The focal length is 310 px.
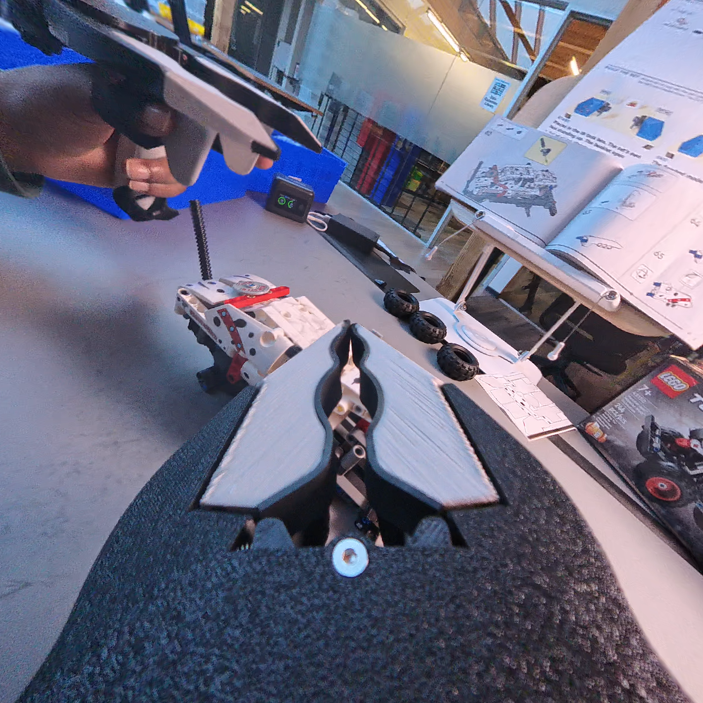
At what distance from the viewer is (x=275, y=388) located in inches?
3.73

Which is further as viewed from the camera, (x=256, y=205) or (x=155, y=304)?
(x=256, y=205)

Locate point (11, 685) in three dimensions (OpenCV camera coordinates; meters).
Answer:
(-0.118, 0.116, 0.107)

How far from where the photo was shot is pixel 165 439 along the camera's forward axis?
193 mm

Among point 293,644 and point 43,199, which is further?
point 43,199

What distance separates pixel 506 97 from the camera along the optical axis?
337.1cm

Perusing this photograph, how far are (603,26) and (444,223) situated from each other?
2.075 meters

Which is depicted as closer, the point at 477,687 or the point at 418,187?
the point at 477,687

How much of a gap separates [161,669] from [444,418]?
7.1 centimetres

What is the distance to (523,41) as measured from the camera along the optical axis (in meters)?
3.361

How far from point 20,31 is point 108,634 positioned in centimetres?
33.3

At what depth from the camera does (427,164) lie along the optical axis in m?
4.313

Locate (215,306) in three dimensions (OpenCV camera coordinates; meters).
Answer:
(-0.083, -0.027, 0.192)

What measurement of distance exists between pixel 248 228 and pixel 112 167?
250 mm

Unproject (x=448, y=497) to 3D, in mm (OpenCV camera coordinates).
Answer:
(20, 31, 64)

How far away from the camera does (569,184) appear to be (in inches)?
15.62

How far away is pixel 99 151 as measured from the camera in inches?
8.92

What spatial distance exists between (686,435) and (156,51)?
22.46 inches

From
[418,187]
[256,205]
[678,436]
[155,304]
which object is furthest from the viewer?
[418,187]

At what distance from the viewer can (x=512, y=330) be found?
303.3 centimetres

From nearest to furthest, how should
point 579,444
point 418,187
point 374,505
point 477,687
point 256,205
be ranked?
point 477,687, point 374,505, point 579,444, point 256,205, point 418,187

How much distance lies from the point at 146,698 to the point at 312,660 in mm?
20

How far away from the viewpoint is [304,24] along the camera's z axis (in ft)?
16.016
